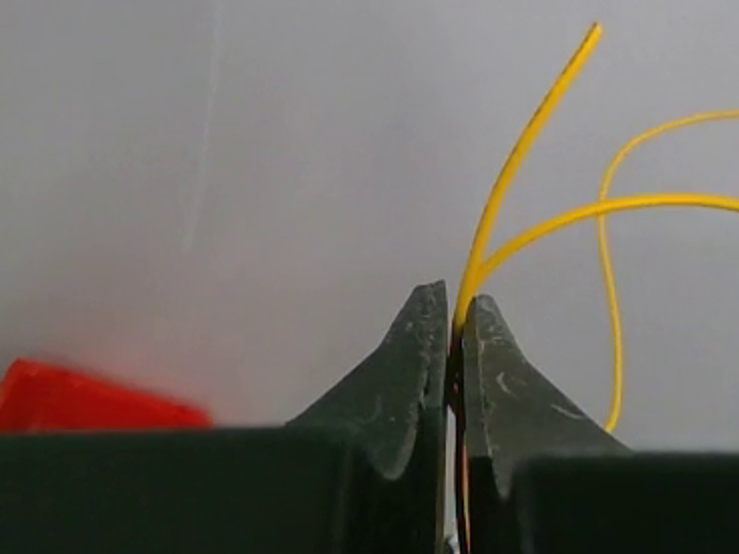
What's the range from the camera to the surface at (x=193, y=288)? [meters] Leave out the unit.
0.555
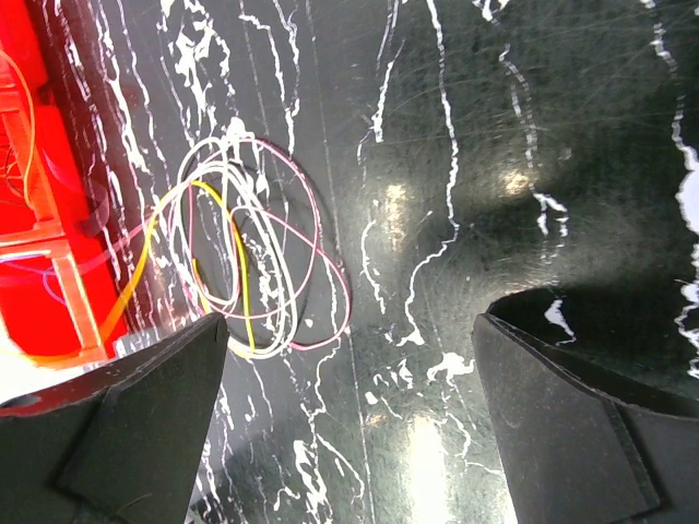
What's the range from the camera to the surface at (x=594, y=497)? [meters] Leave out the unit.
0.074
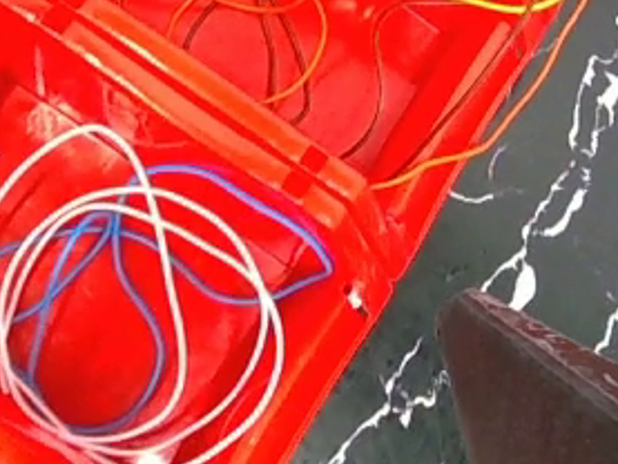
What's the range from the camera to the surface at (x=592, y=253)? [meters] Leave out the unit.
0.381
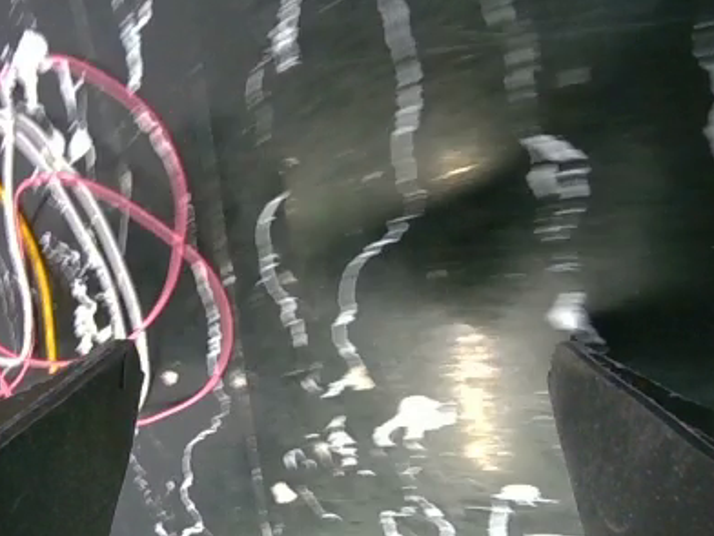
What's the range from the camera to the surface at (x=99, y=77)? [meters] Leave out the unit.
0.197
